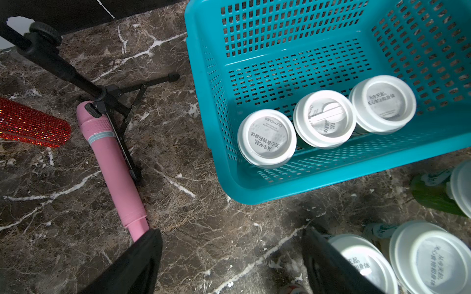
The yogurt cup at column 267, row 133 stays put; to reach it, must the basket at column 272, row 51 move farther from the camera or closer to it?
closer
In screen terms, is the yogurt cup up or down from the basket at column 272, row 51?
down
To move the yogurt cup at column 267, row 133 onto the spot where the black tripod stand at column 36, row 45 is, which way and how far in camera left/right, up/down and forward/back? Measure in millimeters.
left by 223 mm, up by 72 mm and back by 59 mm
